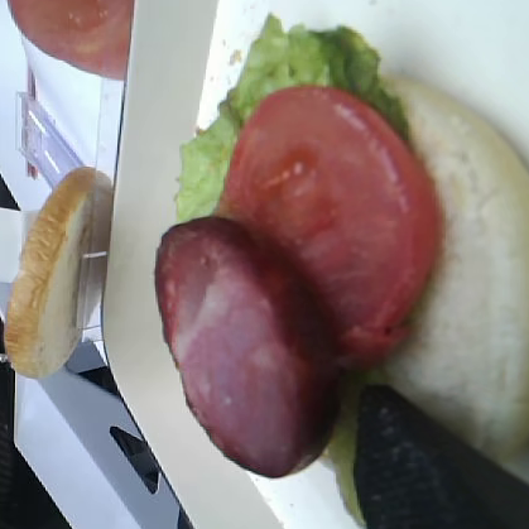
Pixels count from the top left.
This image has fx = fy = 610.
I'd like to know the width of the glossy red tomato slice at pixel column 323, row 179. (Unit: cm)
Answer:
About 3.1 centimetres.
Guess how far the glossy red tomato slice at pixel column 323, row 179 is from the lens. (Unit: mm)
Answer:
About 119 millimetres.
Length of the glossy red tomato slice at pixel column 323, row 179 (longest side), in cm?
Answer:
About 4.9 centimetres.
